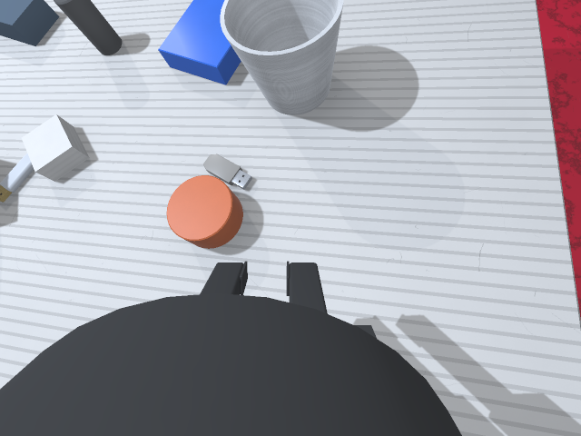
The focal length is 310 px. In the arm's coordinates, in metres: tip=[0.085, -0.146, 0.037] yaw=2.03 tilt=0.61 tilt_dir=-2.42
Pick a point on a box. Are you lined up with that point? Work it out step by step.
Box: at (201, 44)
Going straight down, the gripper lands at: (294, 288)
Error right in the picture ≈ -0.081 m
Error up in the picture ≈ 0.214 m
Picture right, in the arm's axes = (cos(yaw), sin(yaw)) = (cos(2.03), sin(2.03)) = (-0.443, 0.896)
Picture up, in the arm's axes = (-sin(yaw), cos(yaw)) = (-0.896, -0.443)
Move = error right × picture right + error up × picture up = -0.081 × (-0.443, 0.896) + 0.214 × (-0.896, -0.443) = (-0.156, -0.167) m
Target = tip + move = (0.085, -0.146) + (-0.156, -0.167) = (-0.071, -0.313) m
Distance to move = √((-0.156)² + (-0.167)²) = 0.229 m
Lined up (within 0.02 m)? 0.229 ≥ 0.02, so no
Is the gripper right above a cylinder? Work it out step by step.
Cylinder: at (204, 212)
Going straight down, the gripper lands at: (294, 288)
Error right in the picture ≈ -0.061 m
Error up in the picture ≈ 0.051 m
Picture right, in the arm's axes = (cos(yaw), sin(yaw)) = (cos(2.03), sin(2.03)) = (-0.443, 0.896)
Picture up, in the arm's axes = (-sin(yaw), cos(yaw)) = (-0.896, -0.443)
Move = error right × picture right + error up × picture up = -0.061 × (-0.443, 0.896) + 0.051 × (-0.896, -0.443) = (-0.019, -0.077) m
Target = tip + move = (0.085, -0.146) + (-0.019, -0.077) = (0.066, -0.223) m
Distance to move = √((-0.019)² + (-0.077)²) = 0.079 m
Lined up (within 0.02 m)? 0.079 ≥ 0.02, so no
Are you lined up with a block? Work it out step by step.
Block: at (54, 148)
Going straight down, the gripper lands at: (294, 288)
Error right in the picture ≈ -0.211 m
Error up in the picture ≈ 0.122 m
Picture right, in the arm's axes = (cos(yaw), sin(yaw)) = (cos(2.03), sin(2.03)) = (-0.443, 0.896)
Picture up, in the arm's axes = (-sin(yaw), cos(yaw)) = (-0.896, -0.443)
Move = error right × picture right + error up × picture up = -0.211 × (-0.443, 0.896) + 0.122 × (-0.896, -0.443) = (-0.016, -0.243) m
Target = tip + move = (0.085, -0.146) + (-0.016, -0.243) = (0.069, -0.389) m
Distance to move = √((-0.016)² + (-0.243)²) = 0.244 m
Lined up (within 0.02 m)? 0.244 ≥ 0.02, so no
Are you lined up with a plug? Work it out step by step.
Plug: at (227, 171)
Going straight down, the gripper lands at: (294, 288)
Error right in the picture ≈ -0.053 m
Error up in the picture ≈ 0.093 m
Picture right, in the arm's axes = (cos(yaw), sin(yaw)) = (cos(2.03), sin(2.03)) = (-0.443, 0.896)
Picture up, in the arm's axes = (-sin(yaw), cos(yaw)) = (-0.896, -0.443)
Move = error right × picture right + error up × picture up = -0.053 × (-0.443, 0.896) + 0.093 × (-0.896, -0.443) = (-0.060, -0.089) m
Target = tip + move = (0.085, -0.146) + (-0.060, -0.089) = (0.025, -0.235) m
Distance to move = √((-0.060)² + (-0.089)²) = 0.107 m
Lined up (within 0.02 m)? 0.107 ≥ 0.02, so no
